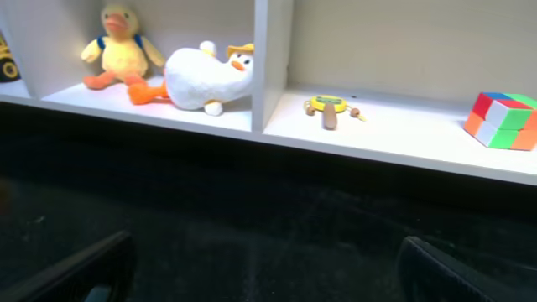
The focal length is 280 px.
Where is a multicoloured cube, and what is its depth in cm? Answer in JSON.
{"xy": [500, 124], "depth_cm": 30.0}
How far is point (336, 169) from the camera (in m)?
0.414
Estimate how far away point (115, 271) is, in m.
0.085
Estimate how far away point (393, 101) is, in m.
0.429
